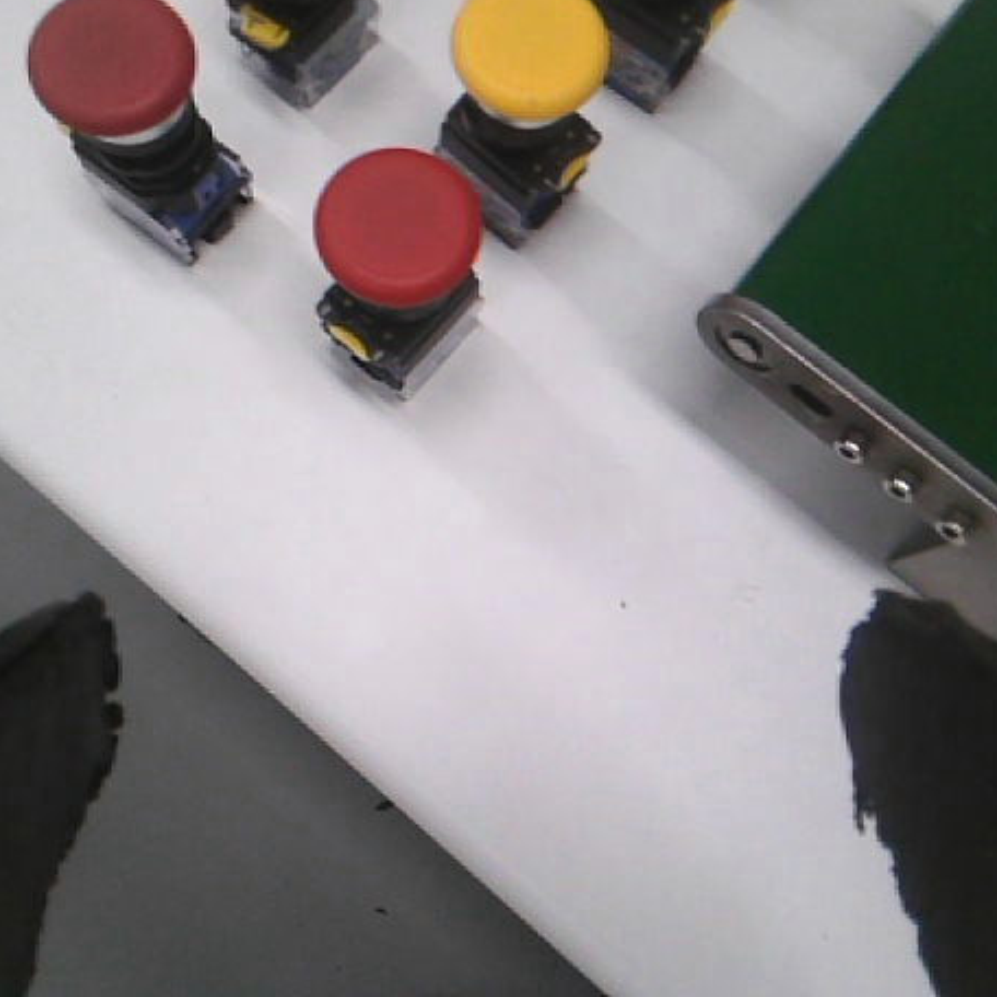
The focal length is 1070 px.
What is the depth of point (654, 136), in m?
0.335
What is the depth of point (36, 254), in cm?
31.2
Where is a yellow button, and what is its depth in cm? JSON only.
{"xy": [532, 44], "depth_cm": 25.7}
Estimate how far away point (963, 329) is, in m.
0.251
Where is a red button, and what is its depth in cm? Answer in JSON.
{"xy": [108, 51], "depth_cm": 24.9}
